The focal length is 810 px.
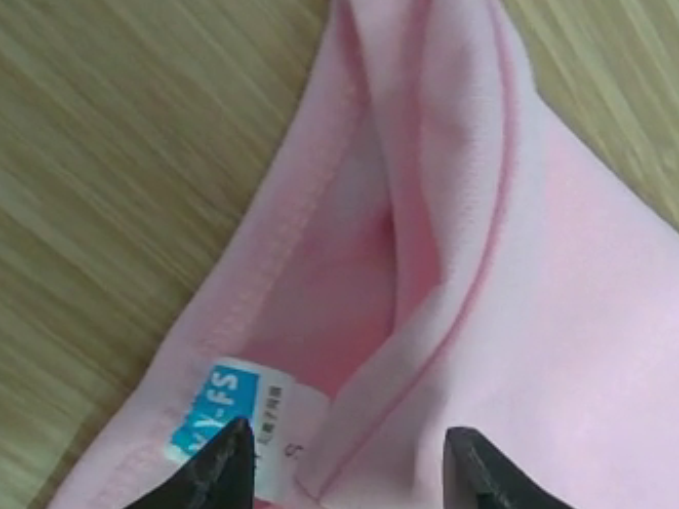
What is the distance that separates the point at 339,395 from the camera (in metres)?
0.171

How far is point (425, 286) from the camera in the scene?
6.82 inches

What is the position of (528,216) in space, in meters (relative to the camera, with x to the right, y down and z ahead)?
(0.042, -0.008, 0.181)

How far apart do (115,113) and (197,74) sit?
0.017m

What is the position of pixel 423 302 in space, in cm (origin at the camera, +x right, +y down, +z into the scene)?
(1.8, 1.1, 17.4)

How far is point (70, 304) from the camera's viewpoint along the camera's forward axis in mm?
149

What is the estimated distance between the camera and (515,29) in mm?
181

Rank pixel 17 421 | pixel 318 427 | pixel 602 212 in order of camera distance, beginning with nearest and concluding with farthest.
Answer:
pixel 17 421 < pixel 318 427 < pixel 602 212

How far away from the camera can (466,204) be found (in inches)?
6.55

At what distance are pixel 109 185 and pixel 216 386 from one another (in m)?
0.043

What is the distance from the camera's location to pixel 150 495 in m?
0.103

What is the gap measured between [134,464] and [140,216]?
48 mm

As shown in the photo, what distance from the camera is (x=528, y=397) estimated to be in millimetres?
198

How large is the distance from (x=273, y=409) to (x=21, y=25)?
8.3 centimetres

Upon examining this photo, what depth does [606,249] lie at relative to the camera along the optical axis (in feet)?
0.656

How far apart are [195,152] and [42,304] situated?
0.039m

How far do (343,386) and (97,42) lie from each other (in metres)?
0.082

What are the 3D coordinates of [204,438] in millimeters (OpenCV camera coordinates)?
(-27, 36, 157)

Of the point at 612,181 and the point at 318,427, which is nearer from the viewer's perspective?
the point at 318,427

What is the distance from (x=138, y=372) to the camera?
0.516 feet

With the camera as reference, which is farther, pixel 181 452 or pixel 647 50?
pixel 647 50

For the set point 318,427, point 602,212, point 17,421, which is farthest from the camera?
point 602,212
